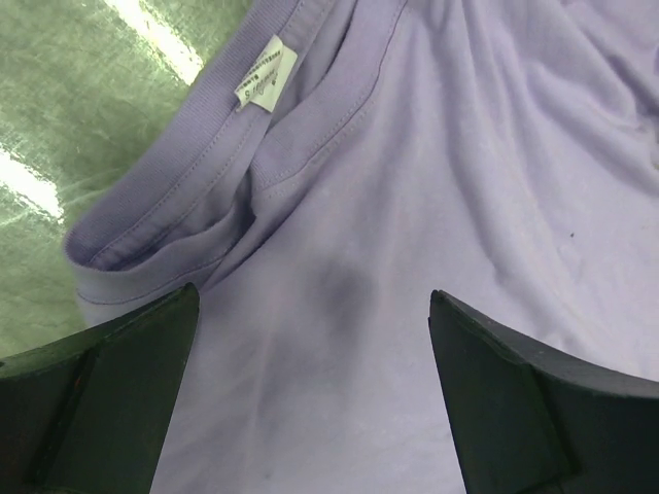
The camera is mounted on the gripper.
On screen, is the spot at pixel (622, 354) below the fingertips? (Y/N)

Y

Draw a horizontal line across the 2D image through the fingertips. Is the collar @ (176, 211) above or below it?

Above

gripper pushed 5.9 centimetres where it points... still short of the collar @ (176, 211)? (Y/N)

N

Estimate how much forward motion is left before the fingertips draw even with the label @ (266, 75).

7.3 centimetres

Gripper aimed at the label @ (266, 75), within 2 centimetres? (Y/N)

N

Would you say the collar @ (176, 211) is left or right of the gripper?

Left

